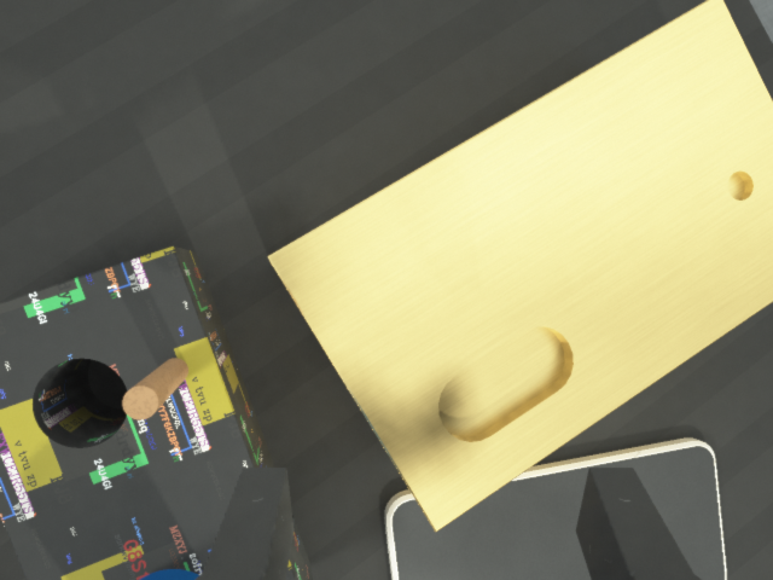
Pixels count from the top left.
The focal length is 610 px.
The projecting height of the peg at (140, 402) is 48 millimeters.
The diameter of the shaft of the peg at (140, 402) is 8 millimeters.
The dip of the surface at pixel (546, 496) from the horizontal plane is 0 deg.
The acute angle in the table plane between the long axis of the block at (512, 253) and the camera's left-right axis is 31 deg.
